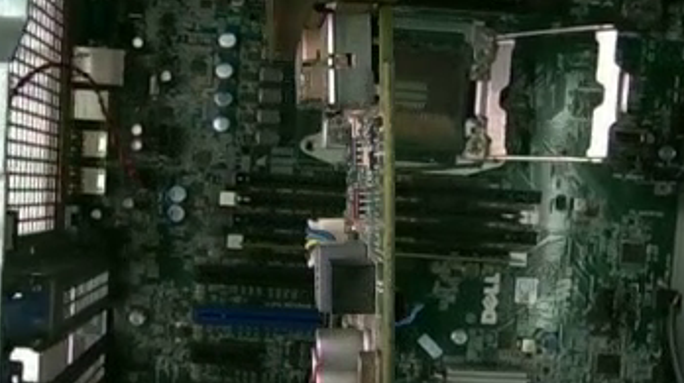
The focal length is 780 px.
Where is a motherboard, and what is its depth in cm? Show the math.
Location: (517, 230)
Edges: (88, 233), (672, 241)
Apparent size = √((672 - 88)² + (241 - 233)²) = 584 px
Real size ≈ 29.7 cm
Distance from the camera = focal length · real size / apparent size = 780 · 29.7 / 584 = 39.7 cm
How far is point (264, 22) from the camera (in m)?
0.385
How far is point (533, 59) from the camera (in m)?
0.389
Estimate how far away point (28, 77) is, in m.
0.279
